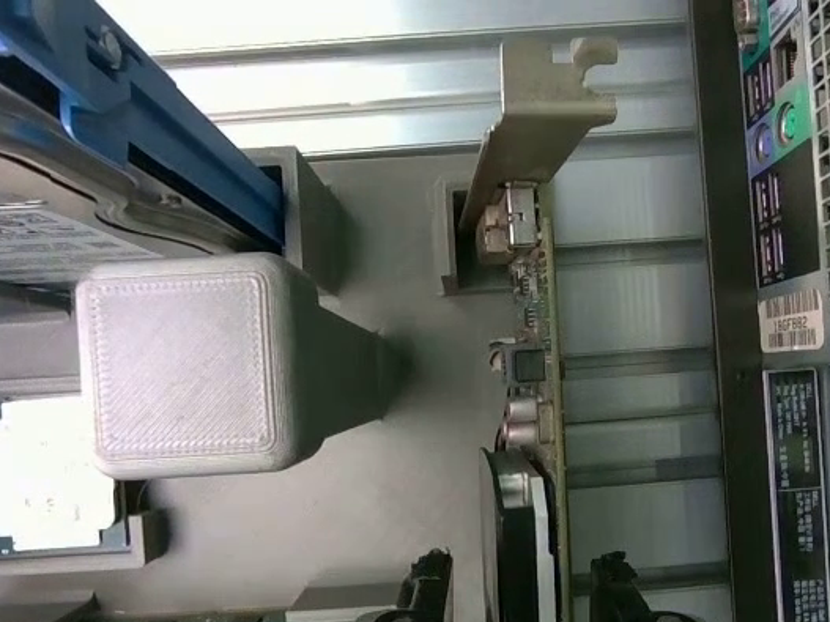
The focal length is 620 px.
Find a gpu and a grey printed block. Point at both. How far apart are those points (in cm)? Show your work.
Gpu: pixel (520, 490), depth ≈ 14.3 cm
Grey printed block: pixel (185, 361), depth ≈ 7.8 cm
Gap across the image ≈ 5.3 cm
Depth gap = 14.3 − 7.8 = 6.5 cm
Straight-line distance = √(gap across the image² + depth gap²) = √(5.3² + 6.5²) = 8.4 cm
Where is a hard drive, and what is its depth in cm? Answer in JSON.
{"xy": [49, 236], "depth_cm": 13.7}
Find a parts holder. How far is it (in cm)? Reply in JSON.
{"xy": [381, 474], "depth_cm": 22.0}
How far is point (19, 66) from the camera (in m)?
0.078
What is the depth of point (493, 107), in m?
0.223
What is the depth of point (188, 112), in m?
0.122
